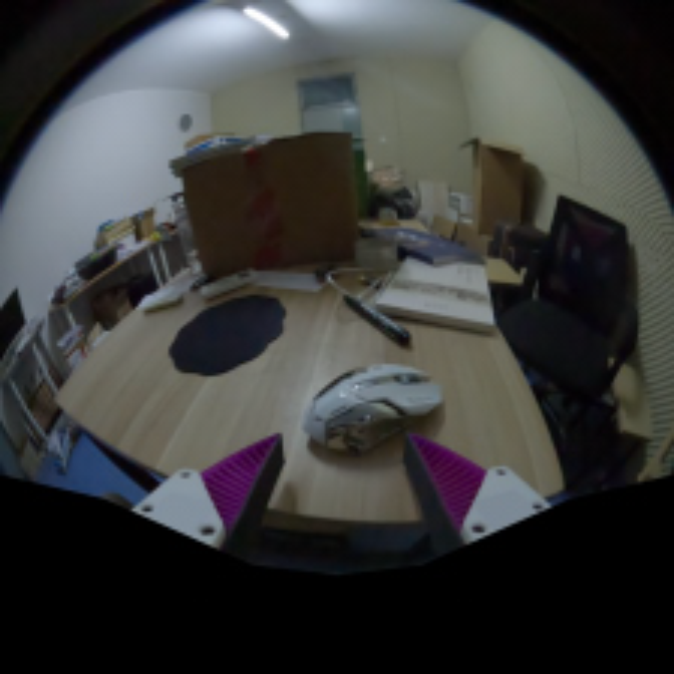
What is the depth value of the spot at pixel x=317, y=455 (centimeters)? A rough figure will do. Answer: 21 cm, roughly.
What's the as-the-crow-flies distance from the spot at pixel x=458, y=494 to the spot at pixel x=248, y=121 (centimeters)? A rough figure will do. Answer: Approximately 450 cm.
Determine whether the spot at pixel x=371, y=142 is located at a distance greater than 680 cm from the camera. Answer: No
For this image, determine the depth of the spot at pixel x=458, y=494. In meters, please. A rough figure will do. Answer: Around 0.08 m.
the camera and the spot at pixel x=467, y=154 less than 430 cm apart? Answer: Yes
